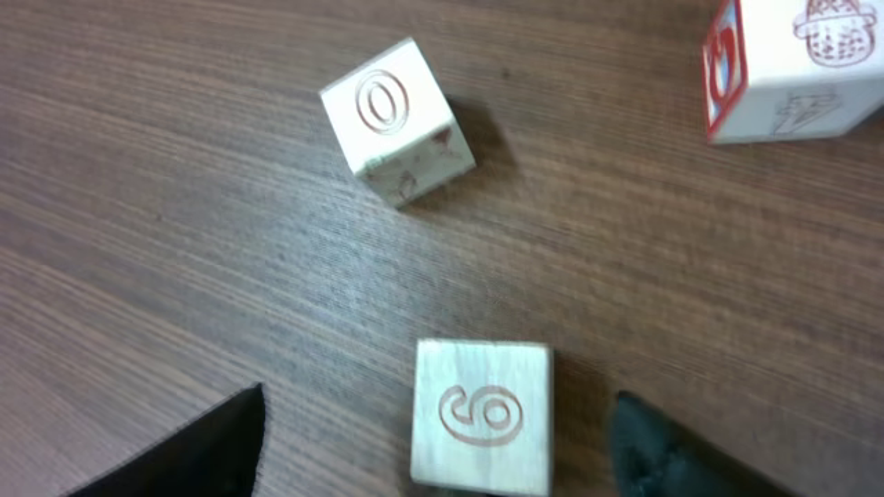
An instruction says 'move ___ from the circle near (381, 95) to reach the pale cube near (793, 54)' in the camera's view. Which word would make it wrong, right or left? Left
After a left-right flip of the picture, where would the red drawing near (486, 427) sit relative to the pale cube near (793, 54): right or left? Right
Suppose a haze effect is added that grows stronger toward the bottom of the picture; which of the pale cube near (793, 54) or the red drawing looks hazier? The red drawing
